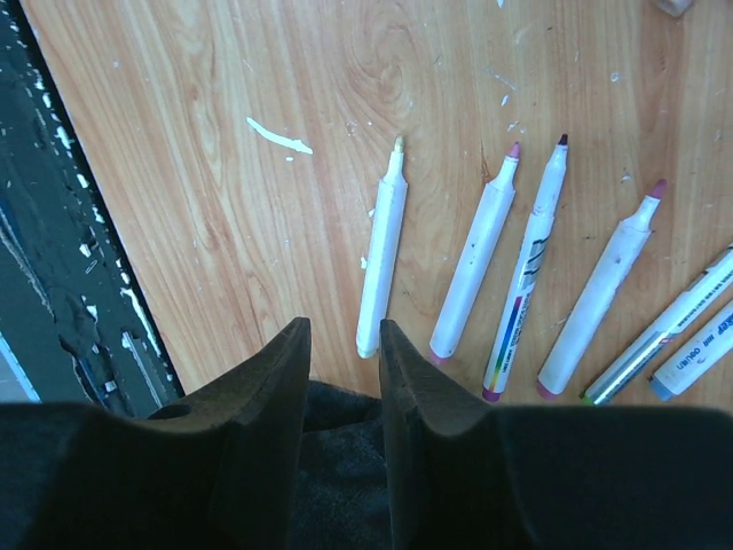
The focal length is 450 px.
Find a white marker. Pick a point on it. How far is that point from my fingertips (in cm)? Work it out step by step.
Where the fingertips would meet: pixel (343, 331), depth ≈ 14.9 cm
White marker: pixel (497, 197), depth ≈ 18.7 cm
Ahead = object depth − fingertip depth = 18.7 − 14.9 = 3.8 cm
Right of the fingertips ≈ 6.3 cm
Down from the fingertips ≈ -5.1 cm
Distance = √(ahead² + right² + down²) = √(3.8² + 6.3² + (-5.1)²) = 9.0 cm
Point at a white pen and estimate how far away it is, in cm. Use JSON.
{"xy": [706, 348], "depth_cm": 19.2}
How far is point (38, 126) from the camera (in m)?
0.23
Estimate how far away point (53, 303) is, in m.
0.28
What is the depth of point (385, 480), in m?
0.19
